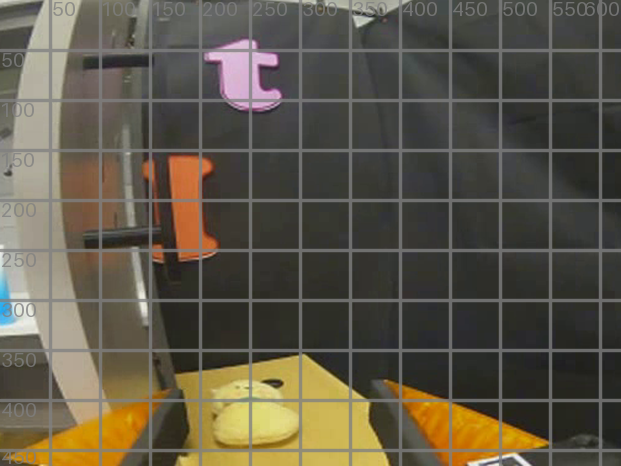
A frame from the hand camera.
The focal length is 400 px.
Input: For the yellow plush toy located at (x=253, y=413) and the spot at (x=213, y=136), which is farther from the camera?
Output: The spot at (x=213, y=136)
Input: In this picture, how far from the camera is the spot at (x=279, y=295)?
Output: Approximately 1110 mm
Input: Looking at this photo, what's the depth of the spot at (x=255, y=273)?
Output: Approximately 1085 mm
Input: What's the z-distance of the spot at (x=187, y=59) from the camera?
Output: Approximately 1036 mm
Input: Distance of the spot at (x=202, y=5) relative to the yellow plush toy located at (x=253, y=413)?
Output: Approximately 1311 mm
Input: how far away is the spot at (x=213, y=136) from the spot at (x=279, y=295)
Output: Approximately 538 mm
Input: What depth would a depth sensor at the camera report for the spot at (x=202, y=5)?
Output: Approximately 1075 mm
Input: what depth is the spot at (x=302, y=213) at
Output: Approximately 1137 mm
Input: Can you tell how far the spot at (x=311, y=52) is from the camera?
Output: Approximately 1177 mm
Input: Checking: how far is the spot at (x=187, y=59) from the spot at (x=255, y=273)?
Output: Approximately 737 mm
